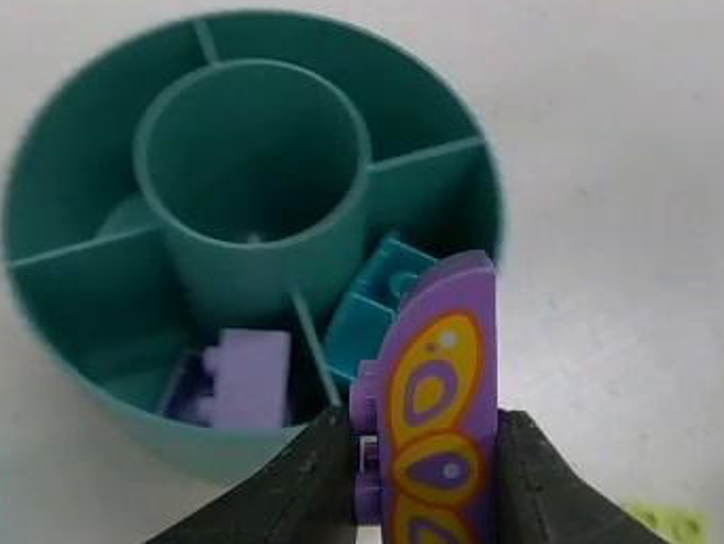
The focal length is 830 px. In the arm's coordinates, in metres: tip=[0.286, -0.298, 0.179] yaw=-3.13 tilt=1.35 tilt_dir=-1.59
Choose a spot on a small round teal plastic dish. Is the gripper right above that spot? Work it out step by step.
Small round teal plastic dish: pixel (212, 176)
Going straight down, the gripper lands at: (424, 427)
Offset right in the picture ≈ -0.063 m
Offset up in the picture ≈ 0.115 m
Picture right, in the arm's axes = (cos(yaw), sin(yaw)) = (cos(-3.13), sin(-3.13)) = (-1.000, -0.012)
Picture up, in the arm's axes = (-sin(yaw), cos(yaw)) = (0.012, -1.000)
Move = offset right × picture right + offset up × picture up = -0.063 × (-1.000, -0.012) + 0.115 × (0.012, -1.000) = (0.064, -0.114) m
New position = tip + move = (0.286, -0.298) + (0.064, -0.114) = (0.350, -0.412) m
Distance to move = √(0.064² + (-0.114)²) = 0.131 m
Lined up (within 0.02 m)? 0.131 ≥ 0.02, so no
